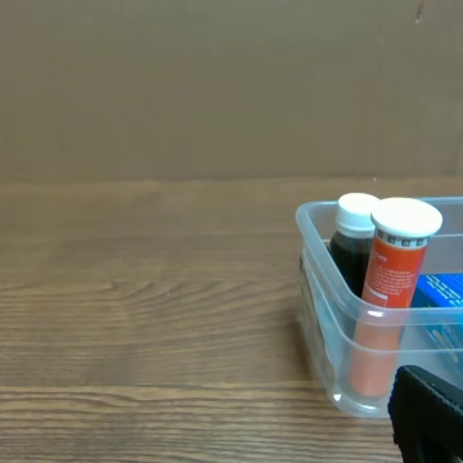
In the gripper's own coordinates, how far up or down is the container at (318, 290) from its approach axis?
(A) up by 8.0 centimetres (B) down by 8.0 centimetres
B
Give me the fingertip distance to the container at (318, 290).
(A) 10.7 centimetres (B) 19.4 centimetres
B
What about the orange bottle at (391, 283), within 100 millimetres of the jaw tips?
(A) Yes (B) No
B
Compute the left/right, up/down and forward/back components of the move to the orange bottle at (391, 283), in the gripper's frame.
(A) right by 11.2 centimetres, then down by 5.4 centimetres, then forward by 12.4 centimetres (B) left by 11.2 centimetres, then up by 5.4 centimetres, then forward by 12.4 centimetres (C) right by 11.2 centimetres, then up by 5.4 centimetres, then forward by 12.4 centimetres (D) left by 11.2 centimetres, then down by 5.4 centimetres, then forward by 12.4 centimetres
A
